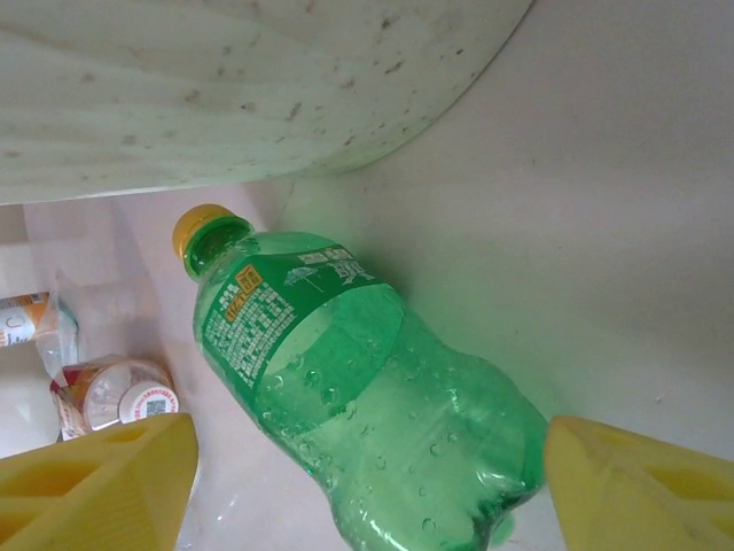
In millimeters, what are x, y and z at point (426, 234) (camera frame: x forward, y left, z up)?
(151, -21, 14)

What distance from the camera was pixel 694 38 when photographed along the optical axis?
0.313 feet

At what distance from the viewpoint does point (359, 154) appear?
0.14 meters

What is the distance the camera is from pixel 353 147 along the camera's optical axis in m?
0.13

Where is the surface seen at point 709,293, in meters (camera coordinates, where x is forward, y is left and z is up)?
(0.100, -0.078, -0.004)

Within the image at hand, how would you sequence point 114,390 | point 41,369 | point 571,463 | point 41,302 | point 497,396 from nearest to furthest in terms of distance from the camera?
1. point 571,463
2. point 497,396
3. point 114,390
4. point 41,302
5. point 41,369

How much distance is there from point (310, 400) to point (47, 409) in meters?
0.74

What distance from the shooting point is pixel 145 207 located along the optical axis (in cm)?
30.7

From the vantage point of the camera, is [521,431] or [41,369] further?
[41,369]

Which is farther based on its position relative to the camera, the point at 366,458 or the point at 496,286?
the point at 496,286

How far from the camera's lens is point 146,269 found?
1.058 feet

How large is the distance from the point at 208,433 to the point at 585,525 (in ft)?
0.87

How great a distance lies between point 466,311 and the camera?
0.14 metres

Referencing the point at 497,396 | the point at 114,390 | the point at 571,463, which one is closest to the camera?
the point at 571,463

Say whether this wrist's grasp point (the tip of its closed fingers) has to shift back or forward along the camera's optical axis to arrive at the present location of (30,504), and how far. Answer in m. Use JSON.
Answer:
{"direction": "back", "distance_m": 0.035}

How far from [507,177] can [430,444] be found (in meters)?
0.08

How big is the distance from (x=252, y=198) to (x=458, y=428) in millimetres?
156

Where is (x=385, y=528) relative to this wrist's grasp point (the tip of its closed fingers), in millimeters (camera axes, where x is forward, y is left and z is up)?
(10, -4, -25)

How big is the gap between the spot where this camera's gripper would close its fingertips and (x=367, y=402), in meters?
0.01

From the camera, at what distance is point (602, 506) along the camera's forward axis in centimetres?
7.3

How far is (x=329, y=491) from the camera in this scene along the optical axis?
0.383 ft

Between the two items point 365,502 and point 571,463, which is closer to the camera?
point 571,463

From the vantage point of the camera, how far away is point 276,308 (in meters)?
0.12

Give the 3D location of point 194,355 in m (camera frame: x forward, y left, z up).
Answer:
(0.289, 0.110, -0.051)

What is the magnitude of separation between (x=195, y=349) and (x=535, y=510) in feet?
0.72

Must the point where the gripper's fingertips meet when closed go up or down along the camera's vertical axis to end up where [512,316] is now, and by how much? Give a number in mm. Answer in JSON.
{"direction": "up", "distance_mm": 21}

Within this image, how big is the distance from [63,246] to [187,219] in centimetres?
37.9
